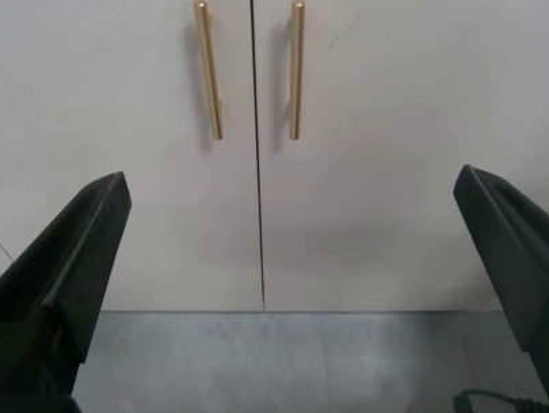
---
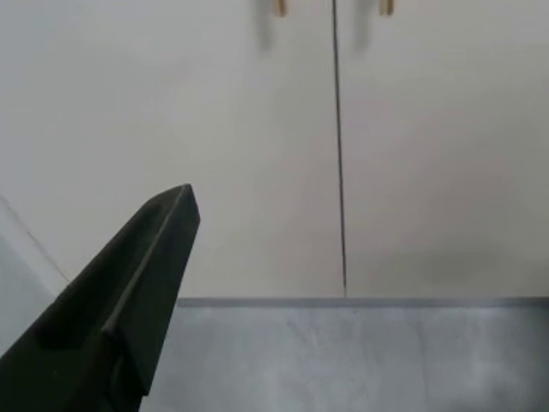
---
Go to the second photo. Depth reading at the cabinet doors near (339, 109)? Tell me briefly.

44.7 centimetres.

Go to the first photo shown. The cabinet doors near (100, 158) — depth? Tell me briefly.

About 49.4 centimetres.

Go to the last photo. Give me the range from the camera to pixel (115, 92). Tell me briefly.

45.0 centimetres or so.

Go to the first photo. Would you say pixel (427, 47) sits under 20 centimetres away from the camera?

No.

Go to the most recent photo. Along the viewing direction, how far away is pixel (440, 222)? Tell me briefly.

Around 54.0 centimetres.

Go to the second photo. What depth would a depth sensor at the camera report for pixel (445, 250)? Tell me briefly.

Looks like 57.7 centimetres.

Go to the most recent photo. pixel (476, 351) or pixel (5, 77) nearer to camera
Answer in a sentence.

Pixel (5, 77) sits closer.

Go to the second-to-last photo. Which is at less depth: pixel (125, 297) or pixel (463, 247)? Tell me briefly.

pixel (463, 247)

